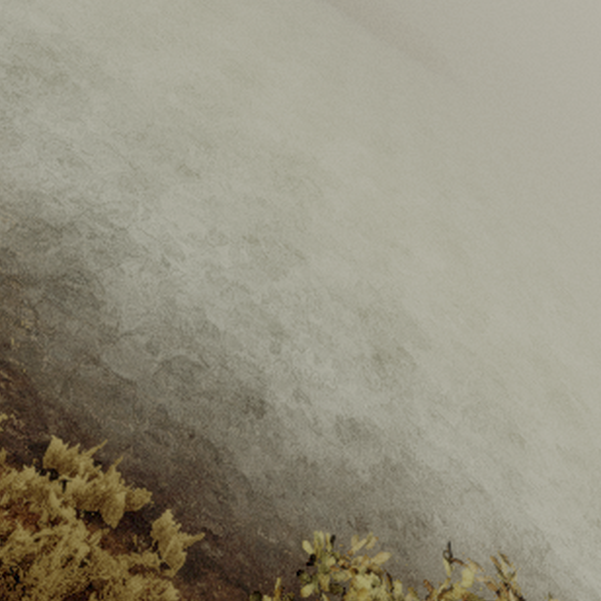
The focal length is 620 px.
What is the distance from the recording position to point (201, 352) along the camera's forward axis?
757cm

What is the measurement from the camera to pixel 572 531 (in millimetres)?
9048

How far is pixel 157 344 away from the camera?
7247mm

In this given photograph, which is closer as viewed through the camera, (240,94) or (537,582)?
(537,582)

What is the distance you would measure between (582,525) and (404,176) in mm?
12627

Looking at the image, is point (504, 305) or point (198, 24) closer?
point (504, 305)

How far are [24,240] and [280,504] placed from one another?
159 inches

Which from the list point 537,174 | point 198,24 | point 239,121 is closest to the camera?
point 239,121

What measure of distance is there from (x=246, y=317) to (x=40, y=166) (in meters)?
3.33

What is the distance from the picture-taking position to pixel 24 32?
11596mm

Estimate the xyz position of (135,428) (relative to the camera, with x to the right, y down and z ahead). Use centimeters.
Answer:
(-151, 119, 617)

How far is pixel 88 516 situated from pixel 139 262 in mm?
3741

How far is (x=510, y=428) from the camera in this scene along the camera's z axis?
10534 millimetres

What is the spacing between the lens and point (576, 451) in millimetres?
11363

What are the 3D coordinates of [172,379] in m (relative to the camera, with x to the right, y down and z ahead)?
(-1.32, 0.83, 6.95)

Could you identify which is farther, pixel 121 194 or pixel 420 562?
pixel 121 194

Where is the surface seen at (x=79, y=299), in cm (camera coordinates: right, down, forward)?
(-234, -2, 712)

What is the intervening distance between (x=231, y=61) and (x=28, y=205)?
11.5 m

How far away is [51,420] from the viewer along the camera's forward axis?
5755mm

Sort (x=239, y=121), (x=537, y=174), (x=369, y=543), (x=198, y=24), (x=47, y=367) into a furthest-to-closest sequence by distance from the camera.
(x=537, y=174) > (x=198, y=24) > (x=239, y=121) > (x=47, y=367) > (x=369, y=543)

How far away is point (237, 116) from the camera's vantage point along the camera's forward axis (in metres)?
14.7

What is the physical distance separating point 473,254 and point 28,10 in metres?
12.0

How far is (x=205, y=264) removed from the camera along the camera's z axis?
911cm
